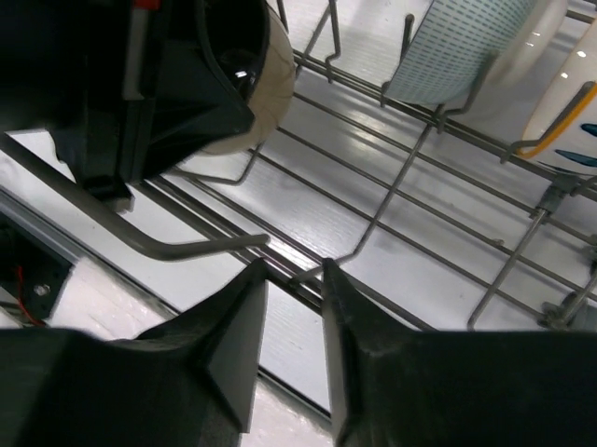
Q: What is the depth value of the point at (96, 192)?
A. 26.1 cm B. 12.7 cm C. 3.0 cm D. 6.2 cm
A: B.
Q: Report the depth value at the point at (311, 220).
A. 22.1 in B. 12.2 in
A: B.
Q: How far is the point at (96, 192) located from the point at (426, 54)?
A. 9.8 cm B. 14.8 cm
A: B.
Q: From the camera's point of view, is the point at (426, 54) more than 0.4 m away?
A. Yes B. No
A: B.
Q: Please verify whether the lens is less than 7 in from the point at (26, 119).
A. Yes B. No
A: A.
